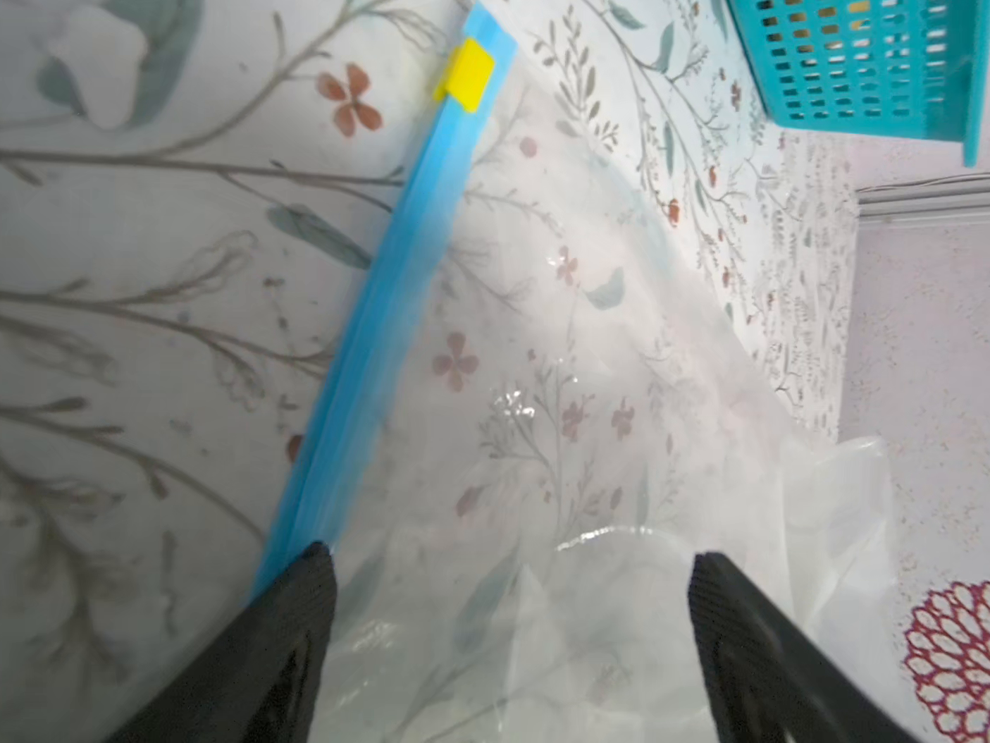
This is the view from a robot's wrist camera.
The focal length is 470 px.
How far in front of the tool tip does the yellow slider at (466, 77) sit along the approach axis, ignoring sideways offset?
7.2 cm.
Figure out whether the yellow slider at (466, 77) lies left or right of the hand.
Left.
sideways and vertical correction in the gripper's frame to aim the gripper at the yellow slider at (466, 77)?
Left by 1.1 cm, then up by 8.2 cm.
